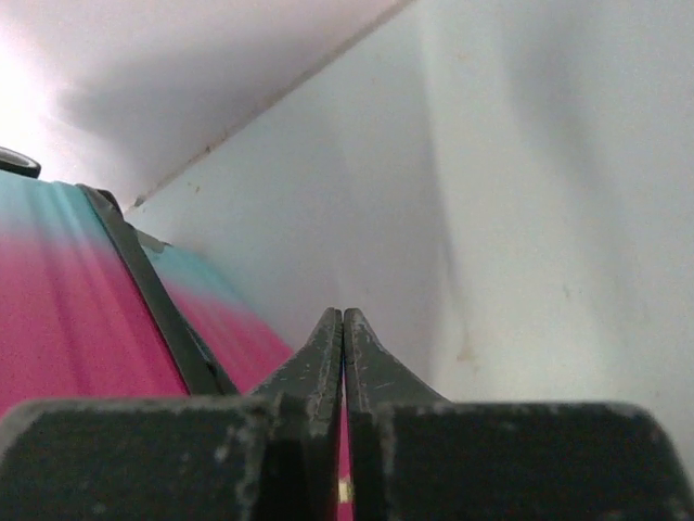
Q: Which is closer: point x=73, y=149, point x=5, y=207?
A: Point x=5, y=207.
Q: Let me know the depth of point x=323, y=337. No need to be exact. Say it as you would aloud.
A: One hundred thirteen millimetres.
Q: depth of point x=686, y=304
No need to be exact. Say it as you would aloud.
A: Two hundred one millimetres.
